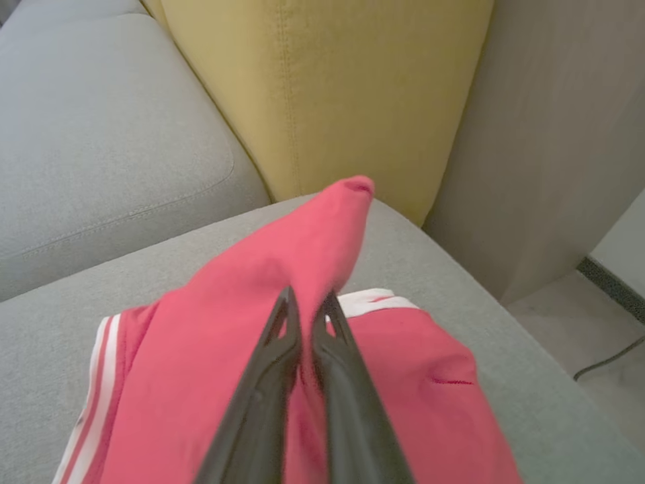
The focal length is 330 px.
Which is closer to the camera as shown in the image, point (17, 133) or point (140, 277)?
point (140, 277)

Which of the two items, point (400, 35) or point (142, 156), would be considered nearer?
point (400, 35)

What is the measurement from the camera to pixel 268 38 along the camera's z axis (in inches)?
13.90

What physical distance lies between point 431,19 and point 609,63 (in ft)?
0.644

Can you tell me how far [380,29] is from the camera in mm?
367

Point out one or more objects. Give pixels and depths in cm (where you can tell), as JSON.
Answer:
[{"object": "dark cable", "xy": [631, 345]}, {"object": "wall", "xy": [543, 134], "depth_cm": 46.4}]

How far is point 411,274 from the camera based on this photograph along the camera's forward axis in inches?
11.48

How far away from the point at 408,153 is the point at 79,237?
18.50 inches

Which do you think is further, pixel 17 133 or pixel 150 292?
pixel 17 133

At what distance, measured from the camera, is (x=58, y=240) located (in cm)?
41.2

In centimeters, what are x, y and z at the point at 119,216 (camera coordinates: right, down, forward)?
(-27.1, -3.5, 43.0)

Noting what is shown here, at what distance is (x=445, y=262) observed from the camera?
0.983ft

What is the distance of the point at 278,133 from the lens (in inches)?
16.89

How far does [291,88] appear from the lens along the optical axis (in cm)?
39.1

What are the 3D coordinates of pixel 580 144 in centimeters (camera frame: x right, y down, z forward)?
(32.0, -12.1, 43.1)

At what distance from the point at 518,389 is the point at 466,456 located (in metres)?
0.078

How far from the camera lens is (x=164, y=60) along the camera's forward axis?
29.28 inches

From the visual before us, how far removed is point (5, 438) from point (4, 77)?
0.970 metres
